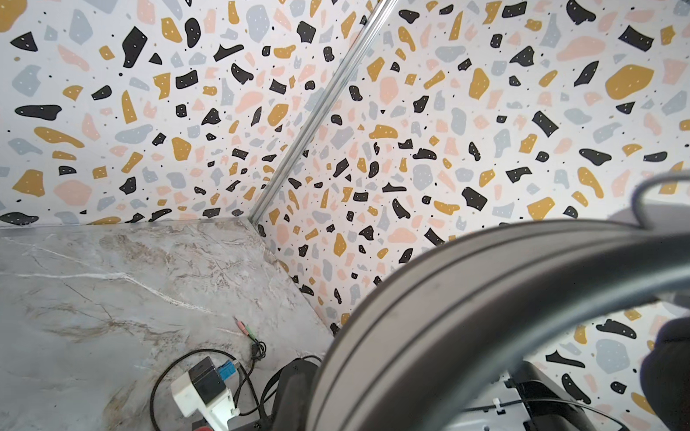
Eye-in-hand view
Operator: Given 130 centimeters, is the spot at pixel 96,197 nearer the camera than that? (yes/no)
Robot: yes
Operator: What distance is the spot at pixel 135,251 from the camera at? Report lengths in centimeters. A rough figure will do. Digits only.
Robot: 57
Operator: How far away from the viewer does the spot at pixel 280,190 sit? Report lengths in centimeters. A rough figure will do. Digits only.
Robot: 94
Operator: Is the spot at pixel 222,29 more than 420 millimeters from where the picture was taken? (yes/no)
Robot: yes
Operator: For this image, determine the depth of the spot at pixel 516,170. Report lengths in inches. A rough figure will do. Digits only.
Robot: 27
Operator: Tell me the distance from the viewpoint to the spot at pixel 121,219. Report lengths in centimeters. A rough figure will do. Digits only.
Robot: 62
